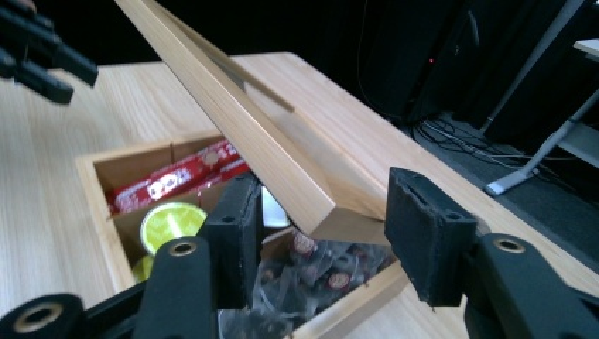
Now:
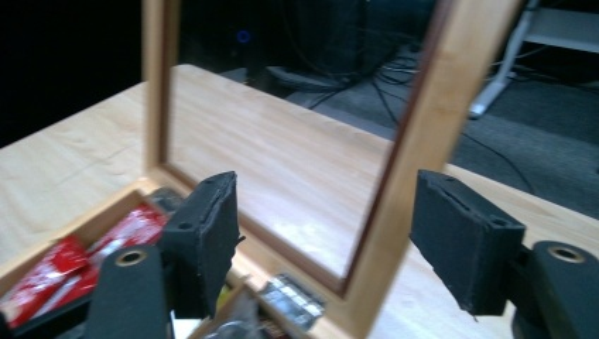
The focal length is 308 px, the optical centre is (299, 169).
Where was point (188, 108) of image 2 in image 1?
[294, 86]
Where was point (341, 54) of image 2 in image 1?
[393, 97]
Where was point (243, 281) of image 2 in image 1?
[363, 195]
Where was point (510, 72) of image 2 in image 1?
[535, 169]
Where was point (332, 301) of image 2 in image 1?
hidden
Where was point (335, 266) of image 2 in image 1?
hidden
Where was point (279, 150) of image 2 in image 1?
[363, 141]
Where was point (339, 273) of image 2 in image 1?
hidden
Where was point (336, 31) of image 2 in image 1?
[398, 76]
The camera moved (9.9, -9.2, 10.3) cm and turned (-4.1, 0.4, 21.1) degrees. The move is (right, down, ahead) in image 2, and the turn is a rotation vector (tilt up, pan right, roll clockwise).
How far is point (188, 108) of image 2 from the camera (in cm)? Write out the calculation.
Same point in image 1: (294, 86)
Lens distortion: small
With the camera's turn undone = (294, 86) rotated by (4.1, -0.4, -21.1) degrees = (257, 70)
Disparity in x = 257 - 188 = 69 px
Pixels from centre = 257 - 299 = -42 px
Depth = (focal length * move right - pixels from centre * move ahead) / disparity = (308 * 9.9 - (-42) * 10.3) / 69 = (3049.2 - (-432.6)) / 69 = 3481.8 / 69 = 50.5 cm
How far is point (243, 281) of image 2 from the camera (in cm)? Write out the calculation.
Same point in image 1: (363, 195)
Lens distortion: small
With the camera's turn undone = (363, 195) rotated by (4.1, -0.4, -21.1) degrees = (362, 149)
Disparity in y = 149 - 281 = -132 px
Pixels from centre = 149 - 169 = -20 px
Depth = (focal length * move down - pixels from centre * move ahead) / disparity = (308 * (-9.2) - (-20) * 10.3) / (-132) = (-2833.6 - (-206)) / (-132) = -2627.6 / (-132) = 19.9 cm
